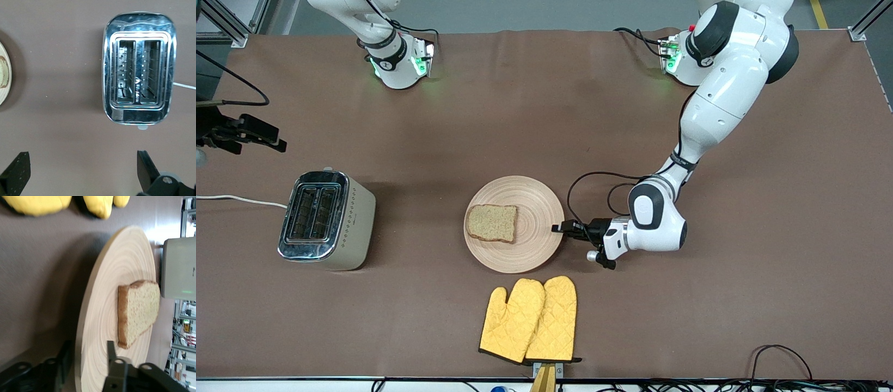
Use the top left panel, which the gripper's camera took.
- Report fingertip-to-toaster located at [139, 80] range. Give it in centimetres. A rough figure will do. Spell it out.
- twenty-seven centimetres
